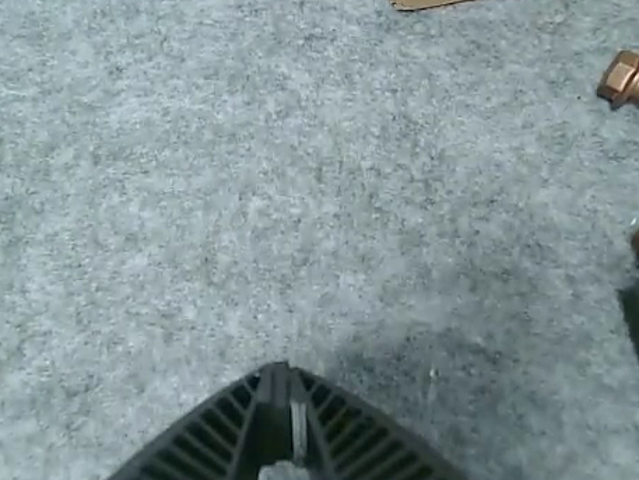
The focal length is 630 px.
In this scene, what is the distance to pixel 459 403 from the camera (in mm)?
173

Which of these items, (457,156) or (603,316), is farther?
(457,156)

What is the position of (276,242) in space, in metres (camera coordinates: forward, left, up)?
(0.197, 0.014, -0.001)

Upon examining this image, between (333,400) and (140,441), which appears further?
(140,441)

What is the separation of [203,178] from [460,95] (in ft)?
0.31

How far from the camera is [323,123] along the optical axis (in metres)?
0.22

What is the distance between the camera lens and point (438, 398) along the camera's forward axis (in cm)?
17.3

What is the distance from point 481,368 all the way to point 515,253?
0.130ft

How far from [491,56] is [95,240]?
0.15 metres

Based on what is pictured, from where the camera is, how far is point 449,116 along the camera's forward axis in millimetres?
221

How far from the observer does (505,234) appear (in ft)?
0.65

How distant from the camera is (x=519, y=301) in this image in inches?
7.38

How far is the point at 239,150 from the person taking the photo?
21.5cm

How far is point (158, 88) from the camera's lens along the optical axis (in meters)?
0.23

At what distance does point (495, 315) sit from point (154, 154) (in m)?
0.12

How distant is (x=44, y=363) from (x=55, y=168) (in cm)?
6.7

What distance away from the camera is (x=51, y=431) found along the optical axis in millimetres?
169

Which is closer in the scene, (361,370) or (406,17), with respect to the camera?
(361,370)

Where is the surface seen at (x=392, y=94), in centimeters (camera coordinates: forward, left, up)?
(22.6, -2.6, 5.1)

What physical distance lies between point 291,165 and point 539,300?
8.9 cm

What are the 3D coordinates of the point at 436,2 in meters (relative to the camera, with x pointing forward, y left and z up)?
(0.245, -0.045, 0.090)

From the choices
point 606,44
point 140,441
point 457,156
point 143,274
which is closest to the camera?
point 140,441

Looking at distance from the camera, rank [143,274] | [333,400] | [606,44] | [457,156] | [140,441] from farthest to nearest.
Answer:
[606,44] > [457,156] > [143,274] > [140,441] > [333,400]
